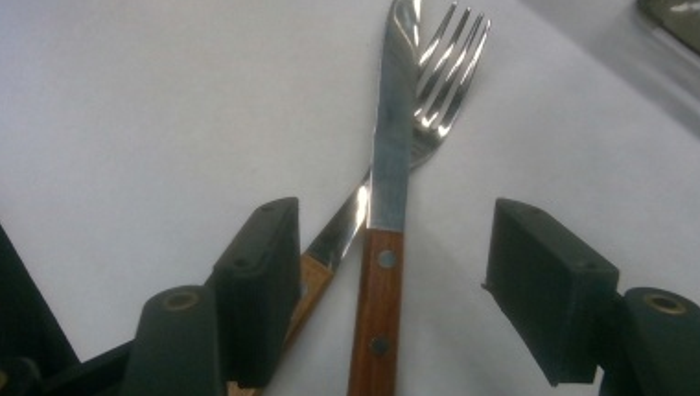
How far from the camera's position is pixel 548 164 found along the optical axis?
0.145 m

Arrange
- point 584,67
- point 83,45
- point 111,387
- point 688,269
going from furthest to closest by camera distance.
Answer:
point 83,45 → point 584,67 → point 688,269 → point 111,387

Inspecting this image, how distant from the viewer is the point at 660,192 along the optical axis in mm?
137

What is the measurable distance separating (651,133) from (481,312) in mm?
90

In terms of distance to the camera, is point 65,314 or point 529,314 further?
point 65,314

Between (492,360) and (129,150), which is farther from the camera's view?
(129,150)

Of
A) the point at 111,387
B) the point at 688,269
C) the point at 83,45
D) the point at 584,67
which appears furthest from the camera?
the point at 83,45

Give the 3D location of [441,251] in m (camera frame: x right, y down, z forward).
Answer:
(0.033, 0.019, 0.142)

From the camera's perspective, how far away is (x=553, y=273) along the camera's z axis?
0.236ft

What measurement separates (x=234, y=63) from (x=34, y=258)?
0.369 feet

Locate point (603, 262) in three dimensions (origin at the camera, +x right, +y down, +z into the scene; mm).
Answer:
(44, 11, 68)

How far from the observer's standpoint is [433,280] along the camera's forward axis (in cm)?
14.0

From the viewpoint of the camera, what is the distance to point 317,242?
0.458 feet

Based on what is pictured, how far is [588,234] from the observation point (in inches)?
5.40

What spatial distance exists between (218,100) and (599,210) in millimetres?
152

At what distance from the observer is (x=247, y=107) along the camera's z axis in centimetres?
16.5

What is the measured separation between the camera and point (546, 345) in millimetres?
75

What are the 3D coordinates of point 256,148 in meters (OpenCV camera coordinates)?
(-0.037, -0.020, 0.160)

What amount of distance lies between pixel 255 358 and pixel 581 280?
0.059 m

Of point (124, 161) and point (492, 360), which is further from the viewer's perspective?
point (124, 161)

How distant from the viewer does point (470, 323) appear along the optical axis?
135 mm

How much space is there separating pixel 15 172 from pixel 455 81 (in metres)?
0.186

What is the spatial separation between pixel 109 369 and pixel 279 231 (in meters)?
0.038
